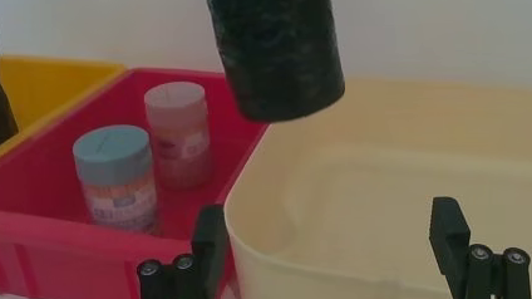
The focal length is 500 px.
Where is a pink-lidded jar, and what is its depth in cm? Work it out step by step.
Location: (175, 104)
Opposite edges: (173, 83), (187, 188)
Apparent size = √((187 − 173)² + (188 − 83)²) = 106 px
Physical size ≈ 8.9 cm
Depth = focal length × physical size / apparent size = 500 × 8.9 / 106 = 42.0 cm
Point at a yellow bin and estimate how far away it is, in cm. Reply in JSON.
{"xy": [44, 86], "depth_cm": 51.8}
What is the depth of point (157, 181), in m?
0.42
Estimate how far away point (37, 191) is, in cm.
36.2
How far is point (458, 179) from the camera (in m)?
0.43
